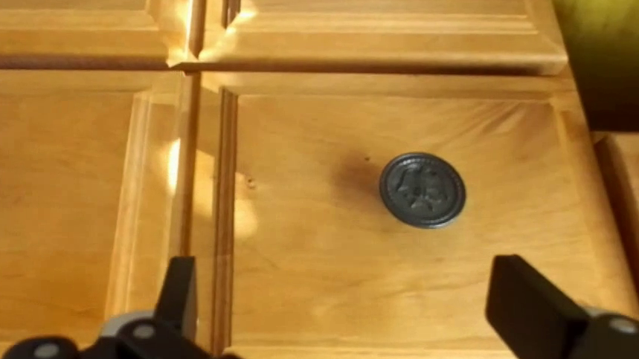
the topmost drawer depth (centimetres): 23.0
width (the dark round knob) (centimetres): 3.1
the dark round knob camera distance (centimetres): 19.7
